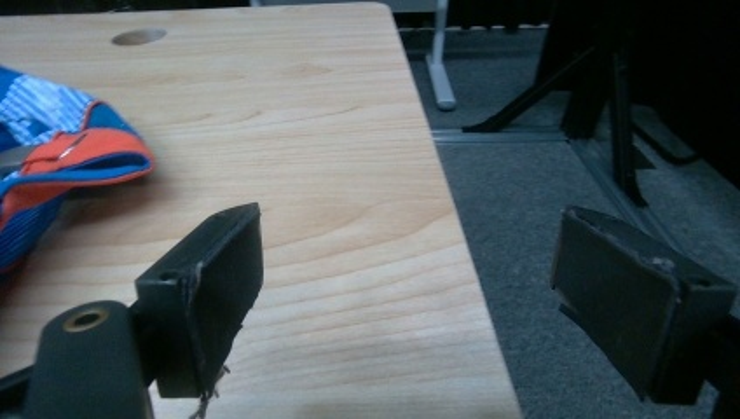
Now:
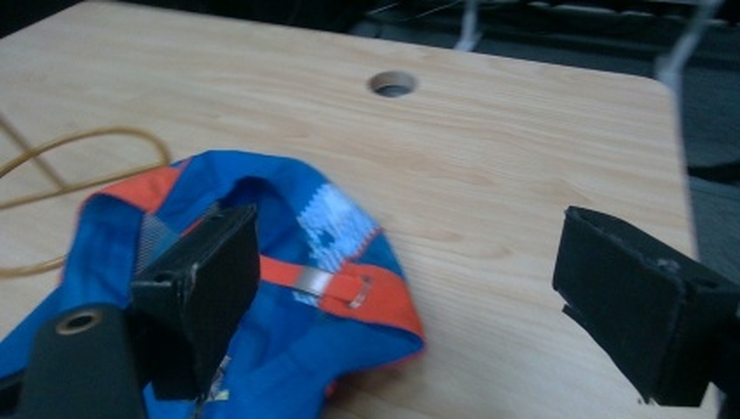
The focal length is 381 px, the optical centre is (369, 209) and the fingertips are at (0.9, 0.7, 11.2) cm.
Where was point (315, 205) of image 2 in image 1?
[13, 94]
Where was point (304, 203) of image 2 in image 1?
[2, 96]
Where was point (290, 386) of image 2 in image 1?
out of view
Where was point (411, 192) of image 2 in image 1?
[159, 99]
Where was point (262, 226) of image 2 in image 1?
out of view
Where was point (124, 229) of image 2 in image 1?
out of view
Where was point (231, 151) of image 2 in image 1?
out of view
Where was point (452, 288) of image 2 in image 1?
[204, 148]
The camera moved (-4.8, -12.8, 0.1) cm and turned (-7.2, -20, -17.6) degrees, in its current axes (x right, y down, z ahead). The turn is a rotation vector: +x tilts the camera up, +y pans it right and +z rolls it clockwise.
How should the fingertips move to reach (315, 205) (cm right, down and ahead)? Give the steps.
Match in image 1: (13, 94)
Lens distortion: small
With the camera's turn undone = (13, 94) rotated by (7.2, 20, 17.6) degrees = (240, -2)
Disparity in y = -2 - 205 = -207 px
Pixels from centre = -2 - 209 = -211 px
Depth = (focal length · move down - pixels from centre · move ahead) / disparity = (381 · (-12.8) - (-211) · 0.1) / (-207) = (-4876.8 - (-21.1)) / (-207) = -4855.7 / (-207) = 23.5 cm
Right of the camera = (x - centre x) · depth / focal length = (315 - 369) · 23.5 / 381 = -3.3 cm
Down from the camera = (y - centre y) · depth / focal length = (205 - 209) · 23.5 / 381 = -0.2 cm
From the fingertips = (right, down, depth) - fingertips = (-3.3, -0.2, 23.5) - (0.9, 0.7, 11.2) = (-4.2, -0.9, 12.3) cm
Between the fingers? no
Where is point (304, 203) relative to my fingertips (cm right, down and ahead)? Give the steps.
Match in image 1: (2, 96)
Lens distortion: small
With the camera's turn undone = (2, 96) rotated by (7.2, 20, 17.6) degrees = (232, -1)
Disparity in y = -1 - 203 = -204 px
Pixels from centre = -1 - 209 = -210 px
Depth = (focal length · move down - pixels from centre · move ahead) / disparity = (381 · (-12.8) - (-210) · 0.1) / (-204) = (-4876.8 - (-21)) / (-204) = -4855.8 / (-204) = 23.8 cm
Right of the camera = (x - centre x) · depth / focal length = (304 - 369) · 23.8 / 381 = -4.1 cm
Down from the camera = (y - centre y) · depth / focal length = (203 - 209) · 23.8 / 381 = -0.4 cm
From the fingertips = (right, down, depth) - fingertips = (-4.1, -0.4, 23.8) - (0.9, 0.7, 11.2) = (-5.0, -1.1, 12.6) cm
Between the fingers? no
